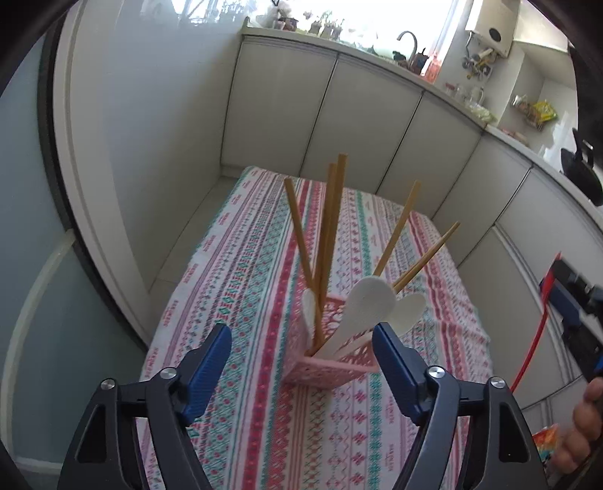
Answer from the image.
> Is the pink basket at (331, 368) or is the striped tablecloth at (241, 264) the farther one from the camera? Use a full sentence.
For the pink basket at (331, 368) versus the striped tablecloth at (241, 264), the deeper object is the striped tablecloth.
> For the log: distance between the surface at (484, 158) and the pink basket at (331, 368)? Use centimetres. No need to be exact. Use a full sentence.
Taking depth into account, the surface at (484, 158) and the pink basket at (331, 368) are 120 centimetres apart.
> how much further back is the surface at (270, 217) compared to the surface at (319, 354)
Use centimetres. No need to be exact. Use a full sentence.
With the surface at (319, 354) set to zero depth, the surface at (270, 217) sits at 23 centimetres.
